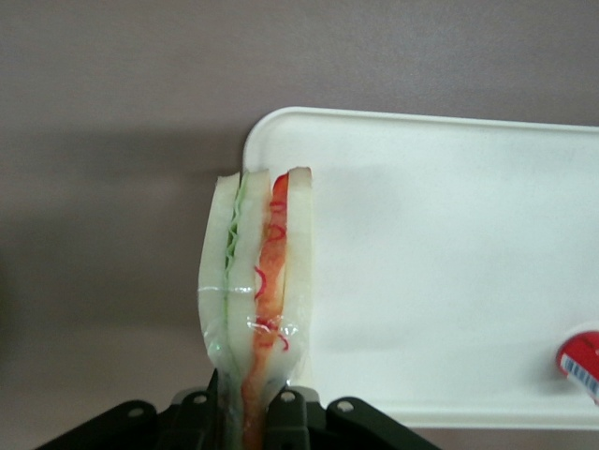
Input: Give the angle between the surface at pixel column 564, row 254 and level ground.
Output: approximately 0 degrees
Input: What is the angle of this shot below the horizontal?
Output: approximately 74 degrees
